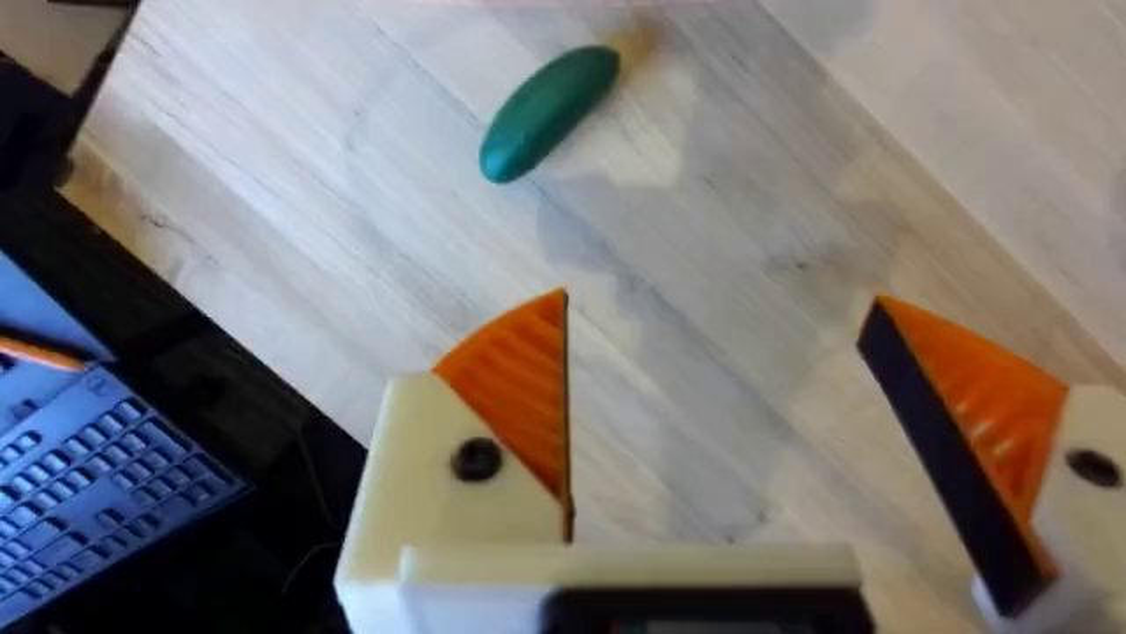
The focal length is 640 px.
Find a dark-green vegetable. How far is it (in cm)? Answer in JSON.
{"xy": [549, 111], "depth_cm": 33.6}
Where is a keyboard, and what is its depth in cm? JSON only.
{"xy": [90, 476], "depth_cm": 47.3}
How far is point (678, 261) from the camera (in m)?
0.367
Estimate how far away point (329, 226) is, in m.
0.400
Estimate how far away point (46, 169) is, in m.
0.438
